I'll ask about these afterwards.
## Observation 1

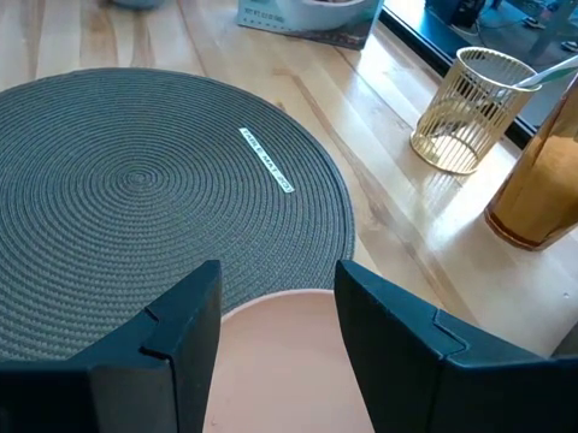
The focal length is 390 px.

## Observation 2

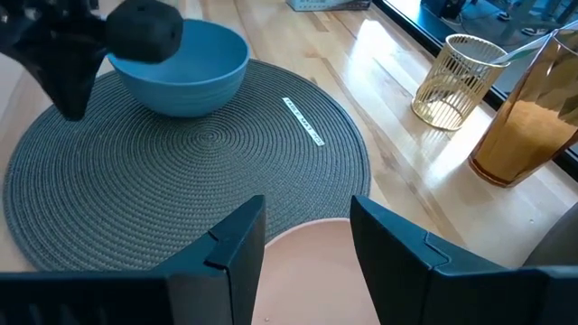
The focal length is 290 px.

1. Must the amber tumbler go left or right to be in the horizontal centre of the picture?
left
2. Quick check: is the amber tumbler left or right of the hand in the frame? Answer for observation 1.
right
